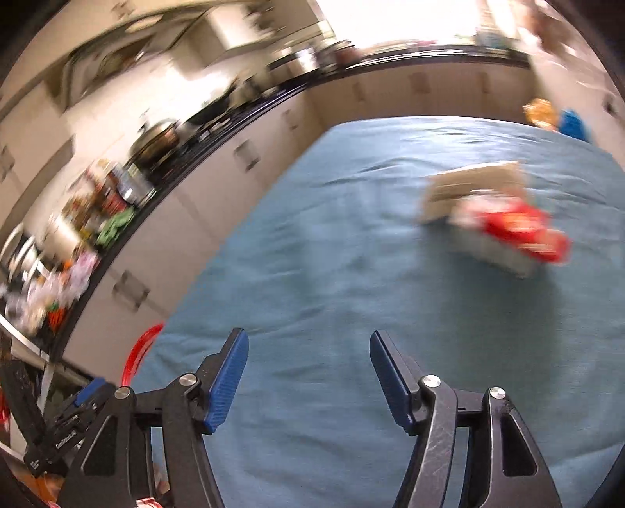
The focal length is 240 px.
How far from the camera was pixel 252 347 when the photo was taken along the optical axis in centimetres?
21.2

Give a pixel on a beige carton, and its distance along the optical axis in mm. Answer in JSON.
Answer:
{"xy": [468, 187], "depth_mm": 181}

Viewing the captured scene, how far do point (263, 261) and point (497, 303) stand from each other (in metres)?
0.246

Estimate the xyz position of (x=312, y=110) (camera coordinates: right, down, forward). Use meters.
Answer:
(0.030, -1.054, 1.333)

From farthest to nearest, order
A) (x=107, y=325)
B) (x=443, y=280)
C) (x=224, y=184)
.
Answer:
(x=224, y=184) → (x=107, y=325) → (x=443, y=280)

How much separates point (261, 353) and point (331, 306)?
7.6cm

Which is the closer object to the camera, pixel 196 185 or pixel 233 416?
pixel 233 416

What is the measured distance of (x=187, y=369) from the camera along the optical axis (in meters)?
0.223

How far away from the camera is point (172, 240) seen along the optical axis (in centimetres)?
80.8

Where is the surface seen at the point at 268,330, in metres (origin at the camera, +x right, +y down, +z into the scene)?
(-0.037, 0.056, 0.217)

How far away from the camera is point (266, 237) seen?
0.311 meters

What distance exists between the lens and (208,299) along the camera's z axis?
0.913 ft

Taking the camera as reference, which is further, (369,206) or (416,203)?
(369,206)

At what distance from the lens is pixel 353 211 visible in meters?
0.277

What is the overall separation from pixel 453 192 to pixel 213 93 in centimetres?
178.5

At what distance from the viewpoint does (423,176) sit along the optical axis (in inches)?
10.58

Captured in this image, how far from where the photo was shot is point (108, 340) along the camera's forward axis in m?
0.615

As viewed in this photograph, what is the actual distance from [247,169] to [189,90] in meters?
0.879

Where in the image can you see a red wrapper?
(520, 230)
